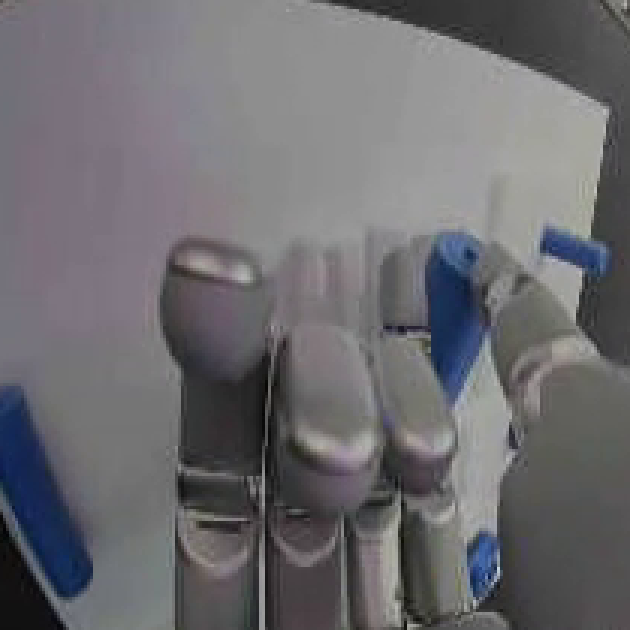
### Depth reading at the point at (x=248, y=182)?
around 0.133 meters

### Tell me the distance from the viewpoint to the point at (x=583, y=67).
around 0.227 meters

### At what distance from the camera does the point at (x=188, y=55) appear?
around 0.113 meters

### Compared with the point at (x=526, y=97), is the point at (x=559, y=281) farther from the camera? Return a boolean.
true

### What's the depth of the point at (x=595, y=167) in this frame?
around 0.268 meters

